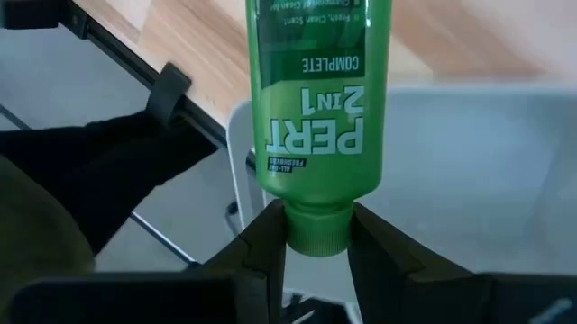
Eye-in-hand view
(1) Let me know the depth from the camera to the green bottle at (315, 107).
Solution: The depth is 2.9 in.
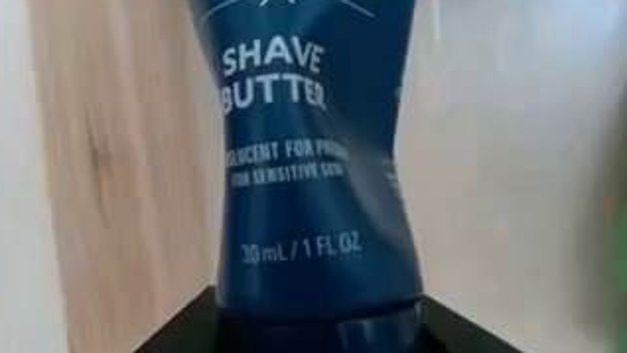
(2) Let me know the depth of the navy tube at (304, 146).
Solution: The depth is 3.0 in.
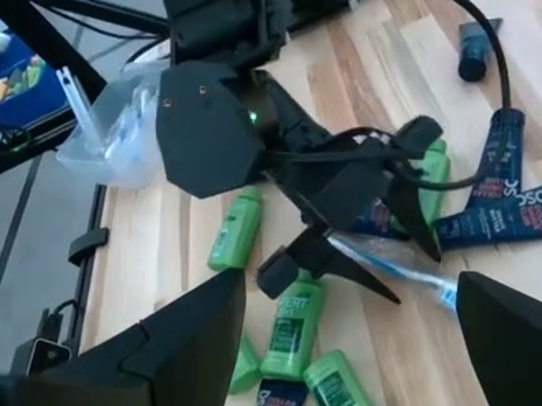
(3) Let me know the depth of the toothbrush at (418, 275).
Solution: The depth is 14.2 in.
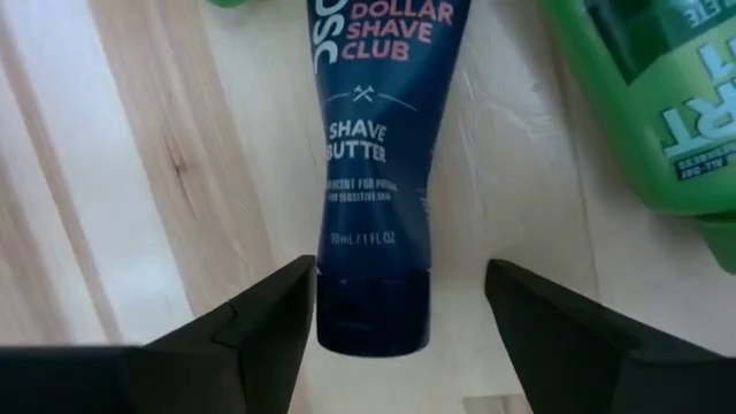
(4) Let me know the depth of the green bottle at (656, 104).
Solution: The depth is 2.6 in.
